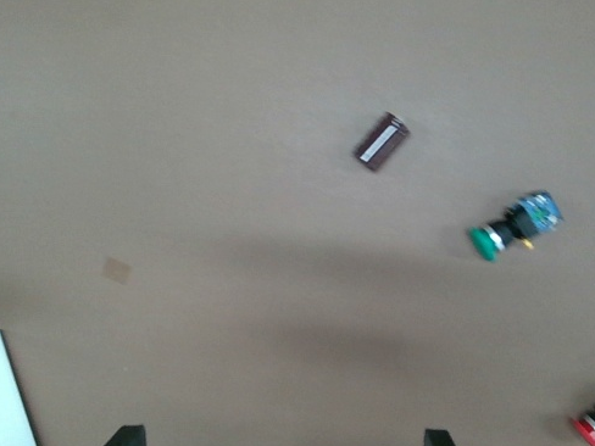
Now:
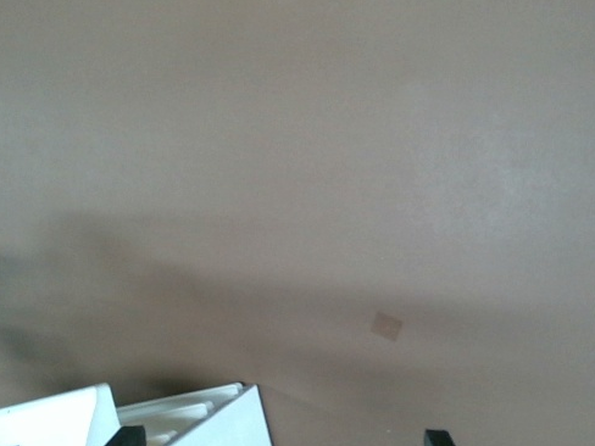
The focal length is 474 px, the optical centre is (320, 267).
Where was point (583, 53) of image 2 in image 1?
[274, 8]
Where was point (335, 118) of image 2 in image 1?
[54, 63]
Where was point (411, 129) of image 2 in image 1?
[125, 77]
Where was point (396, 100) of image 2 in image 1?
[110, 47]
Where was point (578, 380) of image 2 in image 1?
[281, 316]
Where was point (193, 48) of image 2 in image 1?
out of view
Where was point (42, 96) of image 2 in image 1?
out of view
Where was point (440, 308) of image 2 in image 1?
[162, 252]
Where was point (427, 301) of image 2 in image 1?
[149, 246]
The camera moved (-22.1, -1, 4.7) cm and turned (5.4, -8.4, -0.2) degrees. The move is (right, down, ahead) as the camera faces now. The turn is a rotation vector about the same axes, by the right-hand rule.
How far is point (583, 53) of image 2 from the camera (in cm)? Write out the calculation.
In image 1: (274, 8)
Lens distortion: small
Without the rotation = (274, 8) rotated by (-5.4, 8.4, 0.2) degrees = (345, 64)
Shift in x = 345 - 583 = -238 px
Pixels from centre = 345 - 320 = 25 px
Depth = (focal length · move right - pixels from centre · move ahead) / shift = (474 · (-22.1) - 25 · 4.7) / (-238) = (-10475.4 - 117.5) / (-238) = -10592.9 / (-238) = 44.5 cm
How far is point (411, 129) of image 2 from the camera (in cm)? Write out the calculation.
In image 1: (125, 77)
Lens distortion: small
Without the rotation = (125, 77) rotated by (-5.4, 8.4, 0.2) degrees = (207, 134)
Shift in x = 207 - 411 = -204 px
Pixels from centre = 207 - 320 = -113 px
Depth = (focal length · move right - pixels from centre · move ahead) / shift = (474 · (-22.1) - (-113) · 4.7) / (-204) = (-10475.4 - (-531.1)) / (-204) = -9944.3 / (-204) = 48.7 cm
